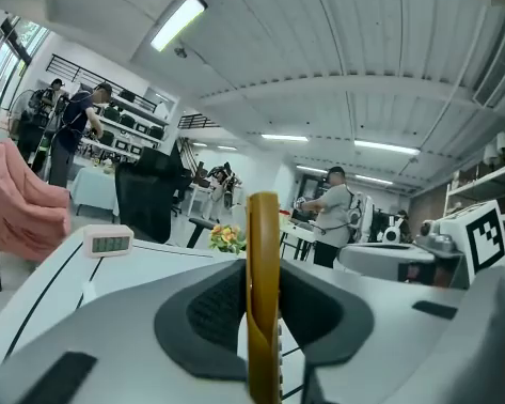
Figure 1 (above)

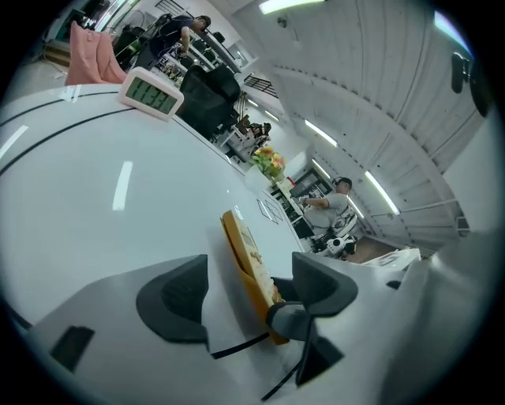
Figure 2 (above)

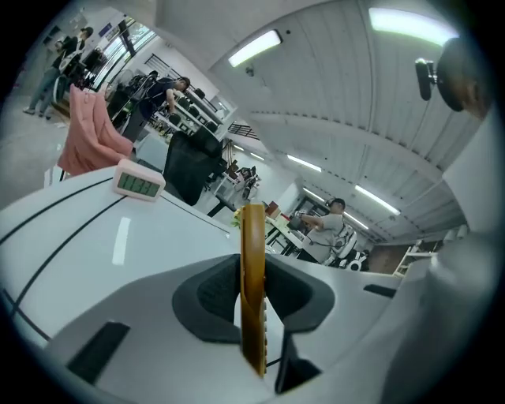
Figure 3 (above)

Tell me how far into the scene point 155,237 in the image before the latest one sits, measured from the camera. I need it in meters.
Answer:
0.09
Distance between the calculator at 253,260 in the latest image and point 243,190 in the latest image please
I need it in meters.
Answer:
3.85
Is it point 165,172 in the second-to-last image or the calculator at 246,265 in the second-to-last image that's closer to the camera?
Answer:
calculator at 246,265 in the second-to-last image
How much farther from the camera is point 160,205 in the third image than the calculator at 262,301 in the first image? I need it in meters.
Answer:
0.22
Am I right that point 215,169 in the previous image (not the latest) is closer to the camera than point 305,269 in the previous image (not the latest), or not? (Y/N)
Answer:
N
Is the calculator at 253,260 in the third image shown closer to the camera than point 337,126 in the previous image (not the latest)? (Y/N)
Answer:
Y
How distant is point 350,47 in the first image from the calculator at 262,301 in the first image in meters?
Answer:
2.41
